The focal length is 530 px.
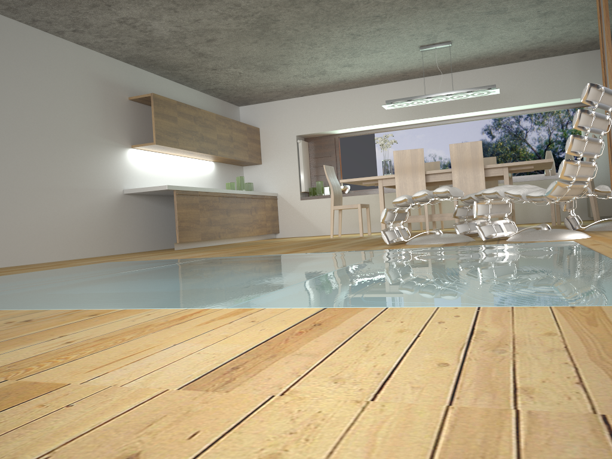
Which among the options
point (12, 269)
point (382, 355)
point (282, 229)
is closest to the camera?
point (382, 355)

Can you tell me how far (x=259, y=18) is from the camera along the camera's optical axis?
223 inches

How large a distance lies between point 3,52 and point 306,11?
3.03 metres

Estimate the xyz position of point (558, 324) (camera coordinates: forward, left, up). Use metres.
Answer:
(0.98, -0.47, -0.21)

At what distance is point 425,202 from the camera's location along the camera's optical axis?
169 inches

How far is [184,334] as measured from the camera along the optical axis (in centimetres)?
112

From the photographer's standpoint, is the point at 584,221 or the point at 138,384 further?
the point at 584,221

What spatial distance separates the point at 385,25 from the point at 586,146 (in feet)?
10.9

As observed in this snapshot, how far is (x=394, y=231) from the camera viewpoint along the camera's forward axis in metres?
4.24

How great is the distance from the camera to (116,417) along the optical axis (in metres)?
0.64

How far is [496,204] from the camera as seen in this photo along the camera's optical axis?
157 inches

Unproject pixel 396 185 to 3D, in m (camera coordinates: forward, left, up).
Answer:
(6.36, -1.09, 0.34)

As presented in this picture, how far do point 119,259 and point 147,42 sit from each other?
2.64 metres

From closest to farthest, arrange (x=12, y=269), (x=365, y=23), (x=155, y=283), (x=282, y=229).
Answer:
1. (x=155, y=283)
2. (x=12, y=269)
3. (x=365, y=23)
4. (x=282, y=229)

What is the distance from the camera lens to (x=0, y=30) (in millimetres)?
5140

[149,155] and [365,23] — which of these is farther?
[149,155]

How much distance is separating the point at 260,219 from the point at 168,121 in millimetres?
2462

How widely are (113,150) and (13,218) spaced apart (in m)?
1.68

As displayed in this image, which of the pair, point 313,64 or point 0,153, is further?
point 313,64

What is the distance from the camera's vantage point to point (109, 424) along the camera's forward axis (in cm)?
62

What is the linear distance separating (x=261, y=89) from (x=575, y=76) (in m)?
4.74

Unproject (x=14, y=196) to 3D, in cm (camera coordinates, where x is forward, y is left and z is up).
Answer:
(515, 284, 17)

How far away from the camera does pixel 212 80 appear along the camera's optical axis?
311 inches
